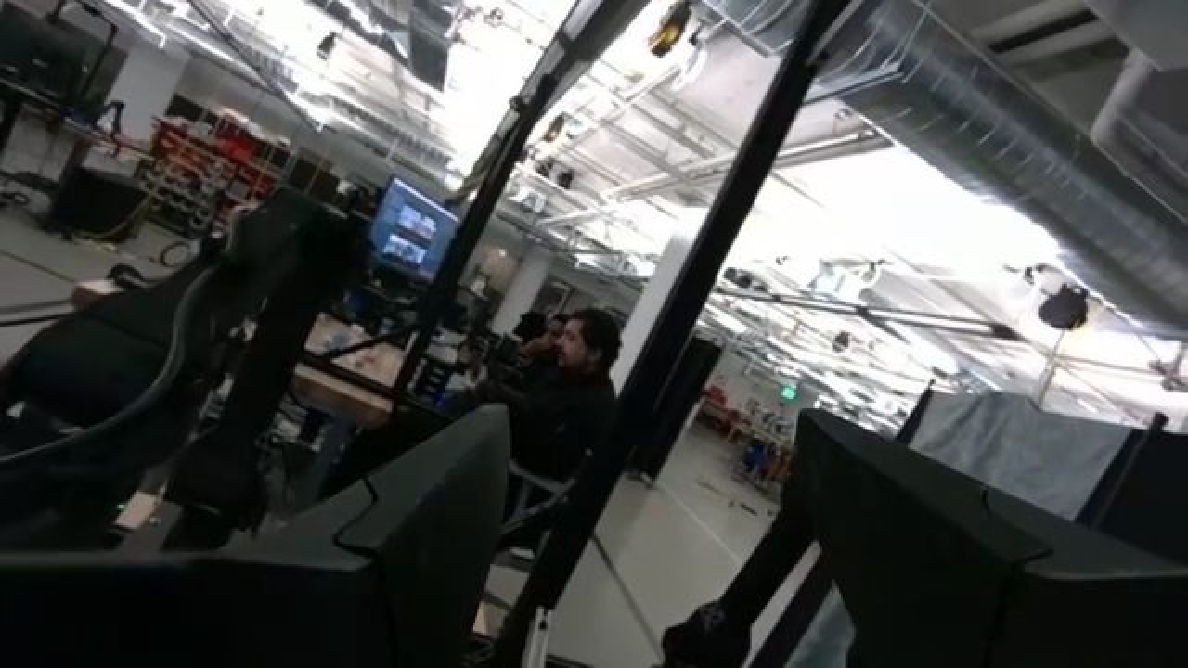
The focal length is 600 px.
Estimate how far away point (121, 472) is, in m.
0.314
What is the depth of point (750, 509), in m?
4.936
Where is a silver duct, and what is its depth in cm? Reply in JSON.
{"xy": [955, 110], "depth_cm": 244.9}
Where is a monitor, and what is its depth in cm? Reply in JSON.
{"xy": [414, 225], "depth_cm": 299.6}
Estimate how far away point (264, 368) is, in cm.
56.1
